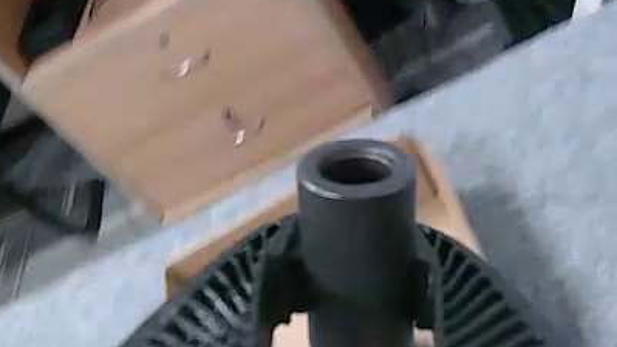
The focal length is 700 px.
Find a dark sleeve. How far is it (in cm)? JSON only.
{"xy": [357, 192], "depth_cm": 11.2}
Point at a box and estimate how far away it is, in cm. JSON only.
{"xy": [441, 199], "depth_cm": 45.4}
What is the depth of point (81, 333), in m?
0.59
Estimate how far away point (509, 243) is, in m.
0.43
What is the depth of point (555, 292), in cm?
39.7
